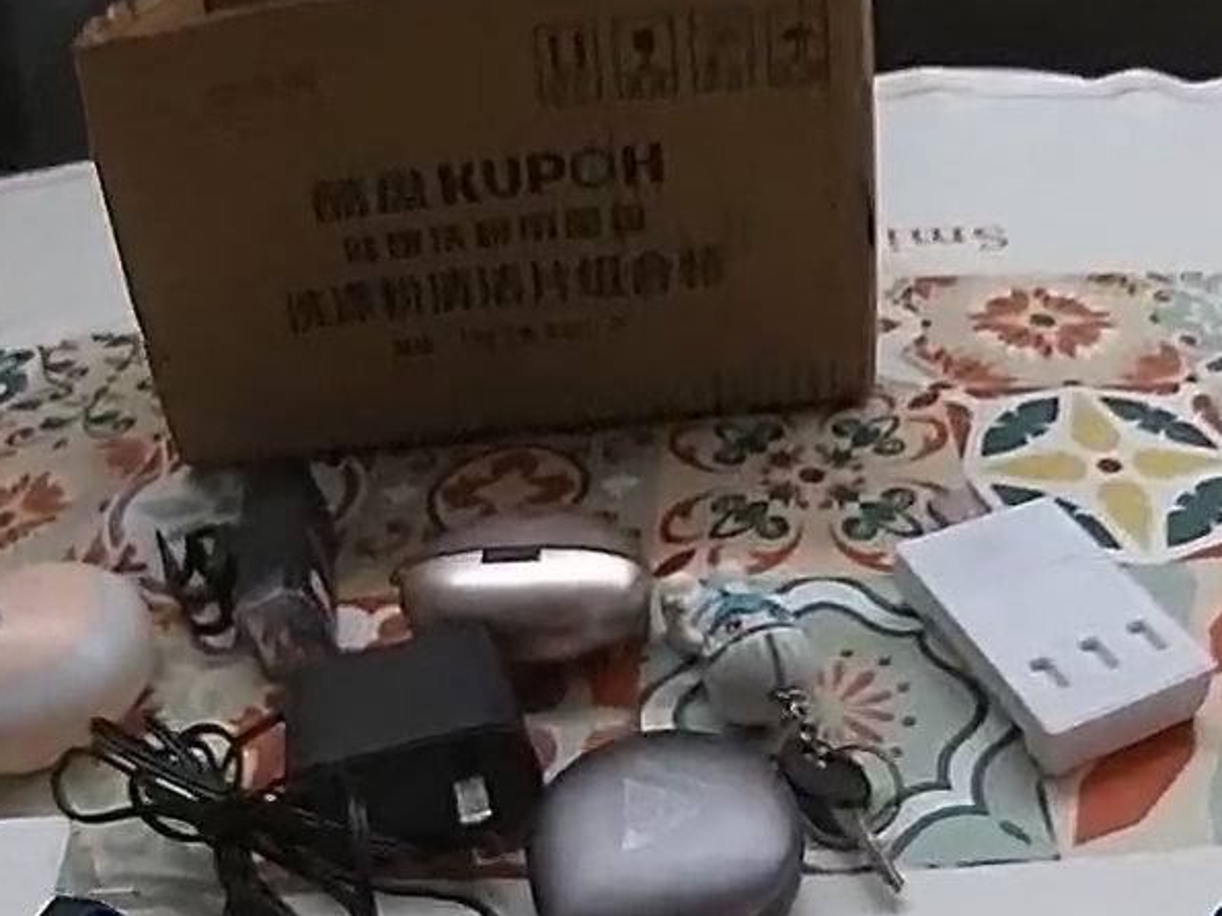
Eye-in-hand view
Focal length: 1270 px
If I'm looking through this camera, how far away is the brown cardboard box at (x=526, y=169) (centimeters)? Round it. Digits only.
35

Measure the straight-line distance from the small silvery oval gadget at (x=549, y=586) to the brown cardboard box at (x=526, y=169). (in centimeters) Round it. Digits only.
13

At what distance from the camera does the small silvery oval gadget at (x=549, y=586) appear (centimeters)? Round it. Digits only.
30

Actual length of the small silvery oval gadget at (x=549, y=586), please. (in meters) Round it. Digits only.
0.06

